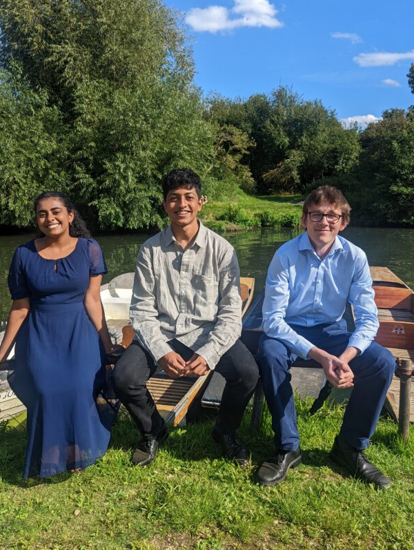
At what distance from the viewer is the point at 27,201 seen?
1935 cm

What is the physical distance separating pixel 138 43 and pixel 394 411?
20517 millimetres

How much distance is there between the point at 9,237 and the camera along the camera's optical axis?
19916mm

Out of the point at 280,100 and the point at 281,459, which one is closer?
the point at 281,459

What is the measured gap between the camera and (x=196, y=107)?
69.6ft

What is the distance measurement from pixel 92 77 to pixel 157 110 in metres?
3.52

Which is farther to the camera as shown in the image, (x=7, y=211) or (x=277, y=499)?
(x=7, y=211)

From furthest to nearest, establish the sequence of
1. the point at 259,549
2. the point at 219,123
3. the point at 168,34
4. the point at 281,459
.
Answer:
the point at 219,123 > the point at 168,34 > the point at 281,459 > the point at 259,549

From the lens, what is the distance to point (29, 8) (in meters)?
19.4

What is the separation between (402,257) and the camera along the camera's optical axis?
1689 cm

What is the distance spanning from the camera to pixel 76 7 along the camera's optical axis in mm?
19819

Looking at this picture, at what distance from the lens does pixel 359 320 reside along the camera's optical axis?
287 centimetres

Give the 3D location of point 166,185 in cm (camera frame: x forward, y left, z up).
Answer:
(286, 25, 54)

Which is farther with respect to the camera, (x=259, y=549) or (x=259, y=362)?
(x=259, y=362)

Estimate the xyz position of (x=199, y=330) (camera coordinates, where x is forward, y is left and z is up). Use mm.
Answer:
(2833, 44, -326)

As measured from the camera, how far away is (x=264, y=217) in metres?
25.1

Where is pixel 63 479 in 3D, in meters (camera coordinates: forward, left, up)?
(2.61, 0.79, -1.12)

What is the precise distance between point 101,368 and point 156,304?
1.63ft

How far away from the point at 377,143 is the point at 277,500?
2950 centimetres

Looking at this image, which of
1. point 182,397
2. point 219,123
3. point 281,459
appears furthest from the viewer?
point 219,123

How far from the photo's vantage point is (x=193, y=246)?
2.86 metres

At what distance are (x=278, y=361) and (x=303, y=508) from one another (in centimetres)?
72

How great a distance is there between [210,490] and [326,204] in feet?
5.75
